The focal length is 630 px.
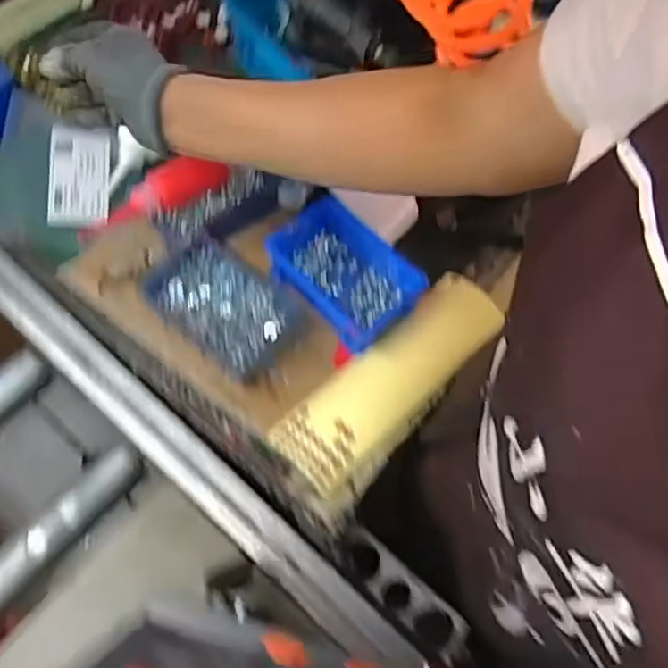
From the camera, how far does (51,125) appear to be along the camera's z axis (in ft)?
2.22

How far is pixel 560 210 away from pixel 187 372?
44.4 cm

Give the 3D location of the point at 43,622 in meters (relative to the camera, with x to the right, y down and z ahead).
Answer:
(-0.243, 0.239, 0.536)

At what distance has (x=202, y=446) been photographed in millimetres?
622

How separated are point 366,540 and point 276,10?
0.62 metres

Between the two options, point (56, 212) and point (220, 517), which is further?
point (56, 212)

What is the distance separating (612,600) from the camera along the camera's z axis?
227 millimetres

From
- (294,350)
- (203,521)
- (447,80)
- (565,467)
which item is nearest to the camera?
(565,467)

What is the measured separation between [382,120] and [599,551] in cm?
28.2

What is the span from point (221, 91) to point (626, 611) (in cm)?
37.8

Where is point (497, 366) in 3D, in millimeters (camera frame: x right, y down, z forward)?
(76, 15, 299)

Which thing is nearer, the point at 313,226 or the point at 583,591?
the point at 583,591

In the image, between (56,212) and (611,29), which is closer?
(611,29)

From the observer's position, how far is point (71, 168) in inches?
26.89

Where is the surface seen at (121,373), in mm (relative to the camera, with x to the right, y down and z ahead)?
(-218, 39, 644)

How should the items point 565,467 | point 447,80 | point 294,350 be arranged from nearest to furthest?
point 565,467 < point 447,80 < point 294,350

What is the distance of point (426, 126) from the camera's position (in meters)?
0.39

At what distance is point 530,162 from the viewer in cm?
35.5

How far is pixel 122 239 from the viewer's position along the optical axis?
25.12 inches

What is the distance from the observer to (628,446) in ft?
0.70

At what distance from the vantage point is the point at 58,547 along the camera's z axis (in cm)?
57.7

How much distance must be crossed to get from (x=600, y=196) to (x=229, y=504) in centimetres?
45.7

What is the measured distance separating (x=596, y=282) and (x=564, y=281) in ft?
0.05
